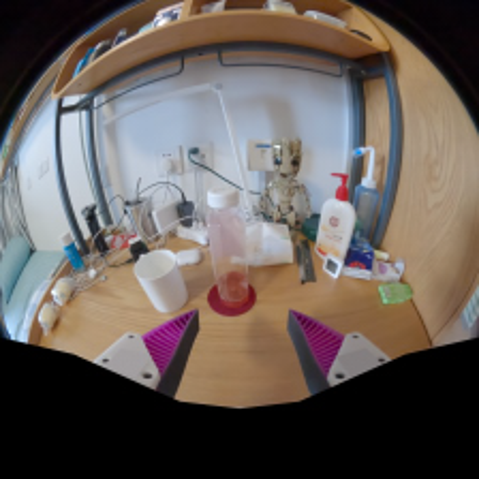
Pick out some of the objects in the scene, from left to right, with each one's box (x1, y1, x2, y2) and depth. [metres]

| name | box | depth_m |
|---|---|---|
| white cup | [135, 250, 188, 312] | 0.323 |
| white power adapter | [152, 201, 180, 235] | 0.466 |
| red round coaster | [207, 284, 257, 316] | 0.317 |
| clear plastic bottle | [207, 188, 248, 308] | 0.219 |
| white tissue pack | [246, 222, 293, 267] | 0.376 |
| robot figurine | [259, 139, 310, 229] | 0.445 |
| white pump bottle | [314, 173, 355, 261] | 0.342 |
| blue box | [344, 244, 374, 272] | 0.356 |

